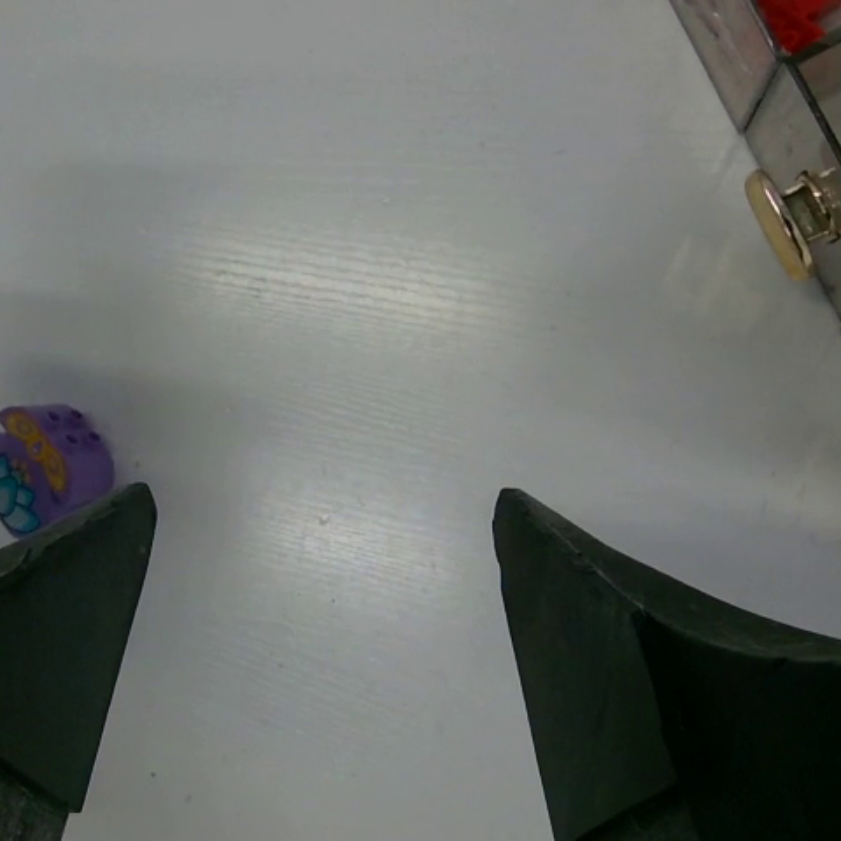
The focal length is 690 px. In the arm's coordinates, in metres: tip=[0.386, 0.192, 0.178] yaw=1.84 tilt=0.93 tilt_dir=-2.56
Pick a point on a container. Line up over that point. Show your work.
Container: at (752, 70)
Going straight down, the gripper lands at: (479, 456)
Gap right in the picture: about 0.096 m
Gap up in the picture: about 0.126 m
Picture right, in the arm's axes = (cos(yaw), sin(yaw)) = (cos(1.84), sin(1.84)) = (-0.266, 0.964)
Picture up, in the arm's axes = (-sin(yaw), cos(yaw)) = (-0.964, -0.266)
Move = gap right * picture right + gap up * picture up = 0.096 * (-0.266, 0.964) + 0.126 * (-0.964, -0.266) = (-0.147, 0.059) m
New position = tip + move = (0.386, 0.192) + (-0.147, 0.059) = (0.239, 0.251) m
Distance to move = sqrt((-0.147)^2 + 0.059^2) = 0.158 m
Lined up already (within 0.02 m)? 0.158 >= 0.02, so no
